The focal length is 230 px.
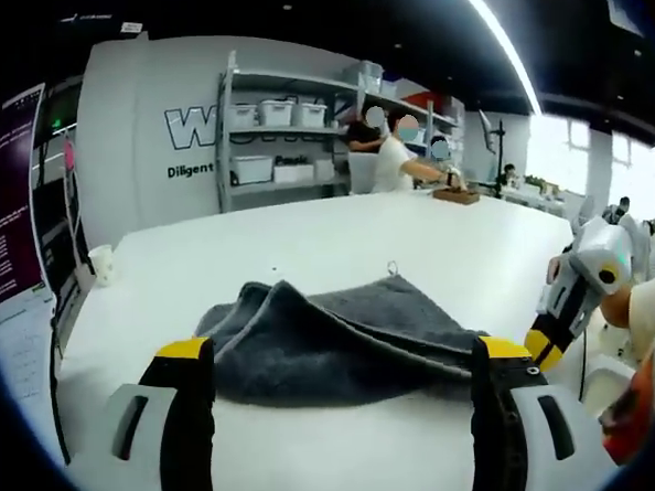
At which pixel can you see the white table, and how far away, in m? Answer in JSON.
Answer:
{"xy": [315, 239], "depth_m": 0.657}

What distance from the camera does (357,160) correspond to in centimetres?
181.2

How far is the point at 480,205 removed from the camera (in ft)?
3.994

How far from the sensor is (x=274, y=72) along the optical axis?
170.9 cm

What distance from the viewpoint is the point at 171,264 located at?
0.491 m

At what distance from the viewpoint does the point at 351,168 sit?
1.861 m

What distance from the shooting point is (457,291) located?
39.4 cm

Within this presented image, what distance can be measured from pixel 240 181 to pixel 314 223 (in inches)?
65.51

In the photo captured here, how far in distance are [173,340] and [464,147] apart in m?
5.985

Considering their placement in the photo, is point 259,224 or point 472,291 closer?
point 472,291

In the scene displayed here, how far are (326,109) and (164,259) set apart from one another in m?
2.942

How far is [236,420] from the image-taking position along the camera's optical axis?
17.6cm

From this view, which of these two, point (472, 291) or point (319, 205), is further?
point (319, 205)

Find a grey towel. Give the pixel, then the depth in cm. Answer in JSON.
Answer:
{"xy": [337, 340], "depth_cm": 25.5}

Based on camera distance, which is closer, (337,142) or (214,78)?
(214,78)

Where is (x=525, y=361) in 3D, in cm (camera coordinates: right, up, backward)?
(7.1, -4.4, -5.4)

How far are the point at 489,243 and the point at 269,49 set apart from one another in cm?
306.8

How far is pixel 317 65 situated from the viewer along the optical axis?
2.480m

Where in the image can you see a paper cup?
(97, 264)

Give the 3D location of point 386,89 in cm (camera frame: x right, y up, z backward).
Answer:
(76.2, 208.6, -256.0)
